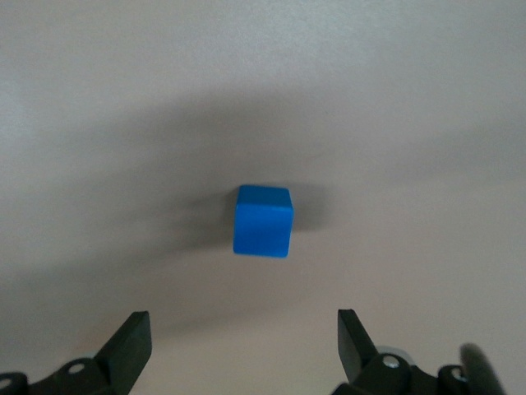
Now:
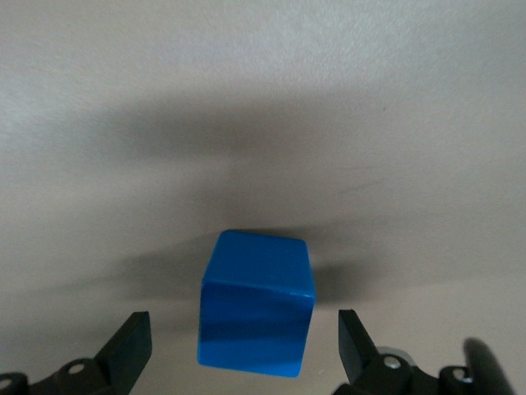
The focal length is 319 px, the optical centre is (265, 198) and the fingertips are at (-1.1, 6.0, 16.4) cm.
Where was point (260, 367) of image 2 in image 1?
[265, 252]
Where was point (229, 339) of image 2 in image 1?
[250, 236]
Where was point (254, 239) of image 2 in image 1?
[259, 188]
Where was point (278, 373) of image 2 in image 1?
[275, 255]
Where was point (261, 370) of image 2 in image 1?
[266, 254]
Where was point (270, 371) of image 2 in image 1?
[272, 254]
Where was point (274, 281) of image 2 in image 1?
[272, 205]
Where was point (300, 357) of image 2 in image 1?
[287, 245]
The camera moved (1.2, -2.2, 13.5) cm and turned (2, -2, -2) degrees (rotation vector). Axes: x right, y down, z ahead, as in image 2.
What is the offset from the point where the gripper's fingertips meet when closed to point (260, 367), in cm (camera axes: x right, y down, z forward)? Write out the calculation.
In image 1: (265, 252)
Lens distortion: small
Corrected for the turn = (265, 252) rotated by (-2, 2, 2) degrees = (274, 264)
Disparity in y = 264 - 367 = -103 px
Pixels from centre = 264 - 198 = 66 px
Depth = (focal length × move down - pixels from centre × move ahead) / disparity = (319 × (-2.2) - 66 × 13.5) / (-103) = (-701.8 - 891) / (-103) = -1592.8 / (-103) = 15.5 cm
Right of the camera = (x - centre x) × depth / focal length = (260 - 265) × 15.5 / 319 = -0.2 cm
Down from the camera = (y - centre y) × depth / focal length = (367 - 198) × 15.5 / 319 = 8.2 cm
From the fingertips = (right, down, depth) - fingertips = (-0.2, 8.2, 15.5) - (-1.1, 6.0, 16.4) = (0.9, 2.2, -0.9) cm
Between the fingers? no
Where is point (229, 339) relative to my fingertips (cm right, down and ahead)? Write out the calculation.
In image 1: (250, 236)
Lens distortion: small
Corrected for the turn = (250, 236) rotated by (-2, 2, 2) degrees = (260, 247)
Disparity in y = 247 - 339 = -92 px
Pixels from centre = 247 - 198 = 49 px
Depth = (focal length × move down - pixels from centre × move ahead) / disparity = (319 × (-2.2) - 49 × 13.5) / (-92) = (-701.8 - 661.5) / (-92) = -1363.3 / (-92) = 14.8 cm
Right of the camera = (x - centre x) × depth / focal length = (229 - 265) × 14.8 / 319 = -1.7 cm
Down from the camera = (y - centre y) × depth / focal length = (339 - 198) × 14.8 / 319 = 6.5 cm
From the fingertips = (right, down, depth) - fingertips = (-1.7, 6.5, 14.8) - (-1.1, 6.0, 16.4) = (-0.6, 0.5, -1.6) cm
Between the fingers? yes
